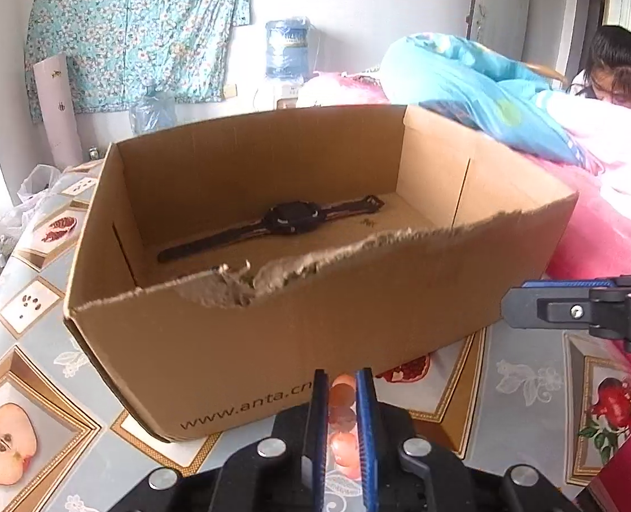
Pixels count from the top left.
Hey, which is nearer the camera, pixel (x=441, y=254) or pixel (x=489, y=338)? pixel (x=441, y=254)
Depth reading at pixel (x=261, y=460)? about 2.7 inches
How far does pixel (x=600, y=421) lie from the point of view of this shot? about 6.5 inches
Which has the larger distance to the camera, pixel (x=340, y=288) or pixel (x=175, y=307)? pixel (x=340, y=288)
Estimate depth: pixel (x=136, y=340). about 4.5 inches
